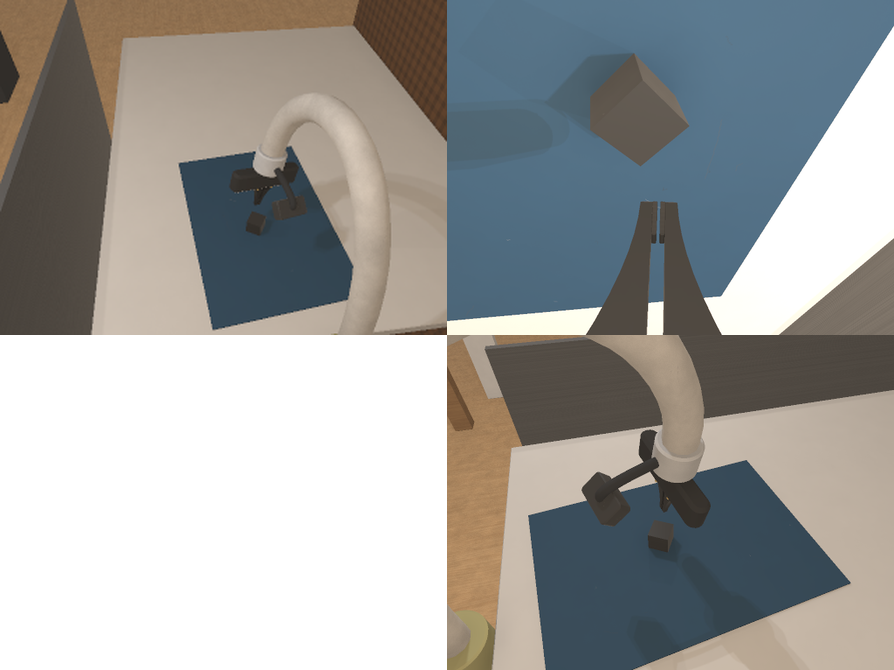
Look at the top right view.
If I'm looking through this camera, how far away is the block at (636, 112)?
A: 1.2 in
B: 2.5 in
C: 5.4 in
D: 0.5 in
Answer: C: 5.4 in
If I'm looking through this camera, how far away is the spot at pixel (503, 180)?
A: 7.4 in
B: 13.9 in
C: 4.0 in
Answer: A: 7.4 in
If I'm looking through this camera, how far away is the spot at pixel (514, 108)?
A: 13.7 in
B: 6.3 in
Answer: B: 6.3 in
